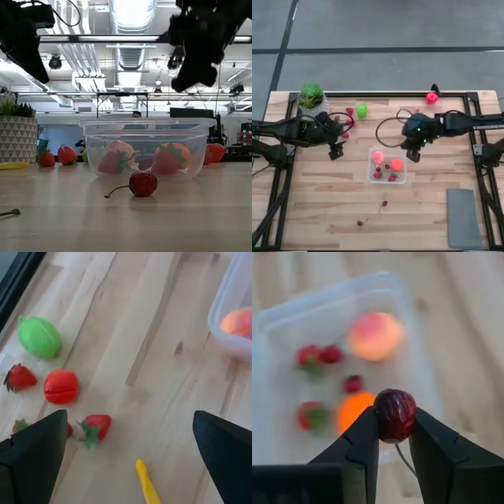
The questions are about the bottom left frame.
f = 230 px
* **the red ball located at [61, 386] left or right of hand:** Left
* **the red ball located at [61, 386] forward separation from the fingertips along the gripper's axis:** 15.6 centimetres
